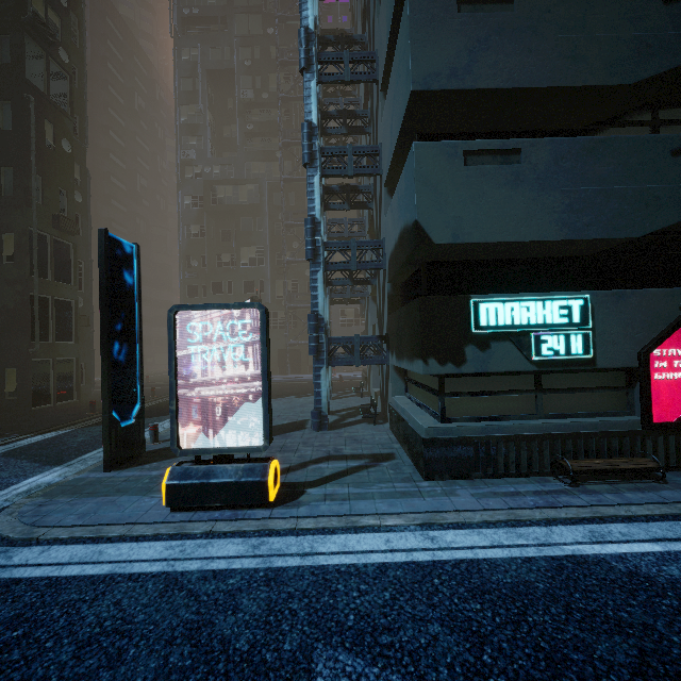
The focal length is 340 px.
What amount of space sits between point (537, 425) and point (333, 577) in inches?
188

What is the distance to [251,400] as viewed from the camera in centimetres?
1731

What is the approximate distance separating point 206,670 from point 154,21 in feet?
321

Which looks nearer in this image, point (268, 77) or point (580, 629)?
point (580, 629)

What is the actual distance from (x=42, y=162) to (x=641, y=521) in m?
24.4

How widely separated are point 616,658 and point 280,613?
9.67 feet

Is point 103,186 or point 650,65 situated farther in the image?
point 103,186

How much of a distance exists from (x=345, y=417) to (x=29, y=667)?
9.90 metres

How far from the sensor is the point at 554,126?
25.8 feet

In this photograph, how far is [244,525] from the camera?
5113 millimetres

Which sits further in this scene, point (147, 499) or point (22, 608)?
point (147, 499)

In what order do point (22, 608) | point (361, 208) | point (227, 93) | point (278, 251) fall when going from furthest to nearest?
point (227, 93), point (278, 251), point (361, 208), point (22, 608)

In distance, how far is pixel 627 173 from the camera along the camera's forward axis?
21.7 feet

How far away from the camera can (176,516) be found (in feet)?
17.7

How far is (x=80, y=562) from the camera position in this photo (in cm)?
438

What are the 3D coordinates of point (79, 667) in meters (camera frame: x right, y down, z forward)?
(-2.22, 2.79, 2.90)

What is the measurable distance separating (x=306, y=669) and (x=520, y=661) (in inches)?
69.6

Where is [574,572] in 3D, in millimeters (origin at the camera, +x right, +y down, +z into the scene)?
(2641, 2629, 3850)

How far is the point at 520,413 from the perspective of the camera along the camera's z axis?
687cm

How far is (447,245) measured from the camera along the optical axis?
6664mm

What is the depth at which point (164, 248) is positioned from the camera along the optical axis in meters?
55.7

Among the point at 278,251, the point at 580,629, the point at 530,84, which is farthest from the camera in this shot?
the point at 278,251

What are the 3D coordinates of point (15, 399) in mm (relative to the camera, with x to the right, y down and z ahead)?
(-14343, 2606, 15023)
